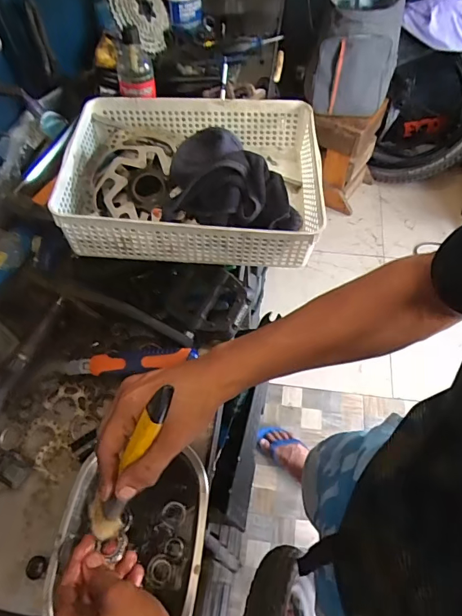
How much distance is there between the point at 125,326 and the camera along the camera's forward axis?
0.601 meters

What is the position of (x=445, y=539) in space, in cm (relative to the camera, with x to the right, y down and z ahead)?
(13.4, 14.4, 27.3)

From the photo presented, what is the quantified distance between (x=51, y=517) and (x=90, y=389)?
15.2cm

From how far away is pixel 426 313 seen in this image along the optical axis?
401 millimetres

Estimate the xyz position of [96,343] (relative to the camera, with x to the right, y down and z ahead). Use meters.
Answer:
(-0.190, 0.050, 0.600)

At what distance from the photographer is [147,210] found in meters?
0.557

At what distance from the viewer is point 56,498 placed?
0.502m

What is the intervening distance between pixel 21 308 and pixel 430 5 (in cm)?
169.2

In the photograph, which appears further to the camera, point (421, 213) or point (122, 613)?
point (421, 213)

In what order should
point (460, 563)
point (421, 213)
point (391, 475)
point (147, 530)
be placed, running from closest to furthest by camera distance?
1. point (460, 563)
2. point (391, 475)
3. point (147, 530)
4. point (421, 213)

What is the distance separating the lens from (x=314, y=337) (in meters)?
0.396

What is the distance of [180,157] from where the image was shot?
0.552 meters

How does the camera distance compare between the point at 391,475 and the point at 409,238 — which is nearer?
the point at 391,475

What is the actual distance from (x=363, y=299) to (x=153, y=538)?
33.9 centimetres

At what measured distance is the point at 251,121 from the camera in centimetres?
62.7

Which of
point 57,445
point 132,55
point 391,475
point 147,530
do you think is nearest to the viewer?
point 391,475

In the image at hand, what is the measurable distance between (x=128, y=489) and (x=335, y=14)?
1630 millimetres

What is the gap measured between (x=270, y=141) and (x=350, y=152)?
1.081 meters

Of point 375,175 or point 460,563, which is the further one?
point 375,175

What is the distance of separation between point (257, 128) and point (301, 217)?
164 mm

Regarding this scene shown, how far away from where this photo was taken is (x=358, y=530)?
0.398 metres

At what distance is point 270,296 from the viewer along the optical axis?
5.325 ft

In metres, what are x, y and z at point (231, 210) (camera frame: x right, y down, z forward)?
(0.001, -0.120, 0.522)
